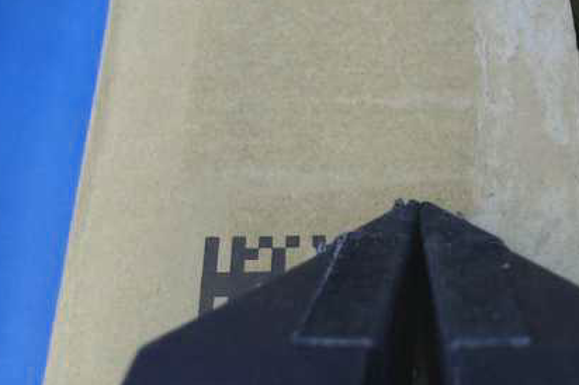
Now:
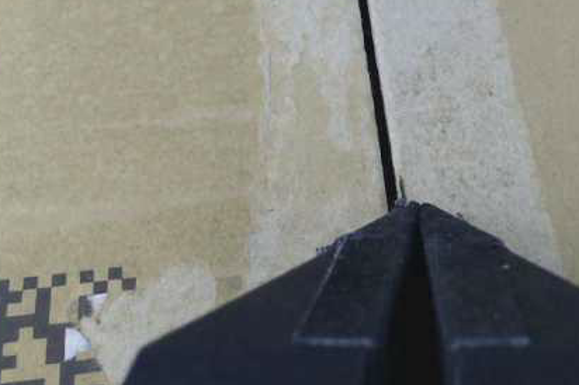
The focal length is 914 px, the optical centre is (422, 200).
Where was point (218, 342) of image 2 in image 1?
on the gripper
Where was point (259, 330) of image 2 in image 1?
on the gripper
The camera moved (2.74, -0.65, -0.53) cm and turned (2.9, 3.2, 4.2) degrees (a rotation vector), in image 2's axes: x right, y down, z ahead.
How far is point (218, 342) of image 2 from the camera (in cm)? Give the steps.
In image 1: it moves with the camera, so can't triangulate
Estimated depth ≈ 9.8 cm
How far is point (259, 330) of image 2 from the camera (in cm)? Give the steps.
In image 1: it moves with the camera, so can't triangulate
Estimated depth ≈ 10.0 cm
